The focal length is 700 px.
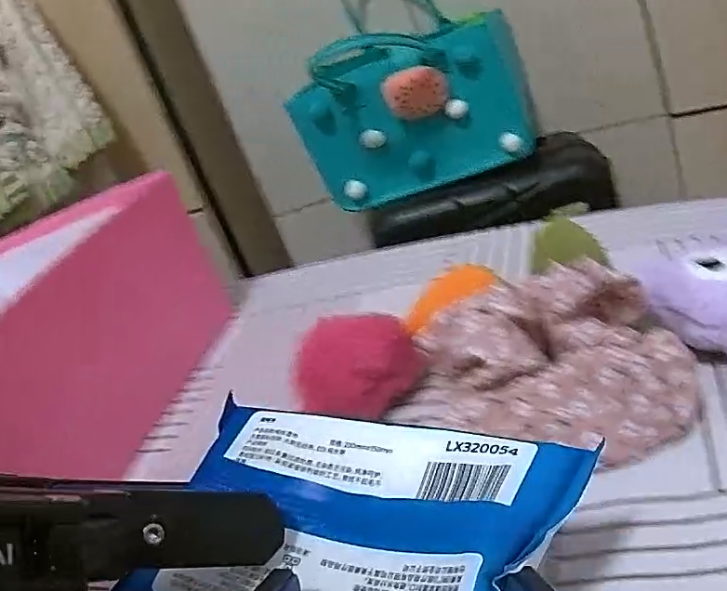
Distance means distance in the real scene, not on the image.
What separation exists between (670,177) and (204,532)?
1091 millimetres

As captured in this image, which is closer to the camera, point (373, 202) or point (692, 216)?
point (692, 216)

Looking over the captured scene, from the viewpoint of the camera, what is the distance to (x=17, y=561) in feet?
0.308

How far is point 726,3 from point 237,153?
858 mm

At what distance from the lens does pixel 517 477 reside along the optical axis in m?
0.152

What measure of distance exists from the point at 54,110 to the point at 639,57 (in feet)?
3.126

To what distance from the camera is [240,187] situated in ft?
4.142

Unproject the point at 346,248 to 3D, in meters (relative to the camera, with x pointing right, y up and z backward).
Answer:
(-0.030, 0.081, -1.187)

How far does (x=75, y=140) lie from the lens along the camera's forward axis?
1114 mm

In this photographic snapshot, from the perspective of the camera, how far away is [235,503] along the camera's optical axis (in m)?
0.142

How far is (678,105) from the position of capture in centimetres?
99.5

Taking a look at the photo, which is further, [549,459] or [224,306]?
[224,306]

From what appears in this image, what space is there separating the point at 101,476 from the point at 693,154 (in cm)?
102.8

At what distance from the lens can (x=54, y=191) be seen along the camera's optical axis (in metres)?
1.114

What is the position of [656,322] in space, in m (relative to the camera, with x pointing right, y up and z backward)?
(0.114, -0.008, -0.255)

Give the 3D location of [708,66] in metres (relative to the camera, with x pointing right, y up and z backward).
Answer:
(0.528, 0.385, -0.957)

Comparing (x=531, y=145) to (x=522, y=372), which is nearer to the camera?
(x=522, y=372)

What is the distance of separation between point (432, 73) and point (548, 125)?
0.291m

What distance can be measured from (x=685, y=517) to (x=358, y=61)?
0.802 meters

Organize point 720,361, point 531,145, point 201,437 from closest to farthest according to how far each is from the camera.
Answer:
point 720,361 < point 201,437 < point 531,145

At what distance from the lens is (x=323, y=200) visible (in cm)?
115.8

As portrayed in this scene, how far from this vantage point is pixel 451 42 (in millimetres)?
838

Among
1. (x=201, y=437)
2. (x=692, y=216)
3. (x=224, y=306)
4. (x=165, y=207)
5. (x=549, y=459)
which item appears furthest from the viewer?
(x=224, y=306)
